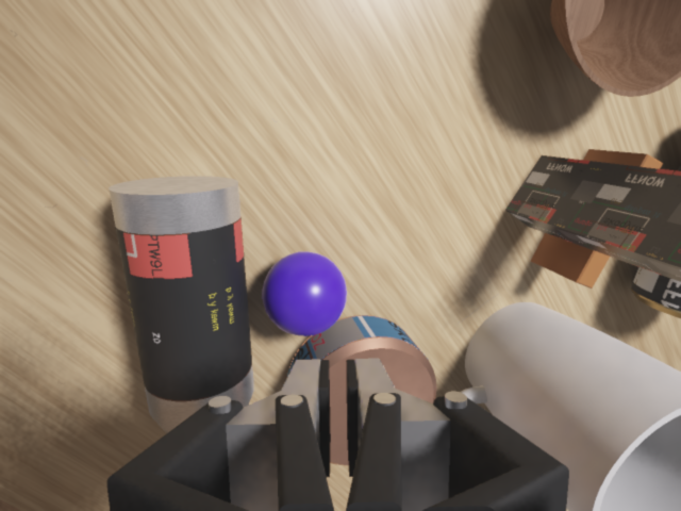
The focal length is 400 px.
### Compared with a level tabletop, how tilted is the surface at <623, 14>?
approximately 53 deg

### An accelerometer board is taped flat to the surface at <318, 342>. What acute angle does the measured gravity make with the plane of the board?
approximately 0 deg

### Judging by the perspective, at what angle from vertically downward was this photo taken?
approximately 24 deg

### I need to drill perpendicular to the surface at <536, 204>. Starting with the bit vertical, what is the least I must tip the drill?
approximately 90 deg

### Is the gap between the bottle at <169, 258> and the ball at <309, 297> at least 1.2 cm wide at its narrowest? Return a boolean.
false

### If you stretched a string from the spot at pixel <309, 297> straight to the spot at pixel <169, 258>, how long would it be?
approximately 6.2 cm

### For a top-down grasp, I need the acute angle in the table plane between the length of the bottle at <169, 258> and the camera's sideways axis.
approximately 90 deg

